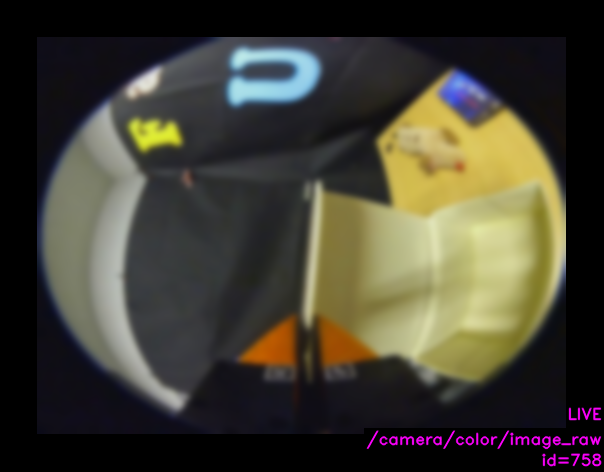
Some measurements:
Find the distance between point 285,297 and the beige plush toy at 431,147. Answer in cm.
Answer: Close to 86.2 cm.
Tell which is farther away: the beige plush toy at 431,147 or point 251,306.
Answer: Point 251,306 sits farther back.
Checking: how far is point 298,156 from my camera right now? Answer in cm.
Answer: That's 85.4 cm.
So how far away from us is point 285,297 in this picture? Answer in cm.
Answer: The depth is 80.2 cm.
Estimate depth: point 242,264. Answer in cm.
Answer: I'd estimate 81.5 cm.
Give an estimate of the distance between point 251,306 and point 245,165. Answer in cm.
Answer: Roughly 85.0 cm in a straight line.
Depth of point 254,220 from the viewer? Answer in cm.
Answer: Estimated at 88.2 cm.
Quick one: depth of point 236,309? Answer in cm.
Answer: Maybe 74.9 cm.
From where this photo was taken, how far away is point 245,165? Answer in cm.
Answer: I'd say 91.4 cm.
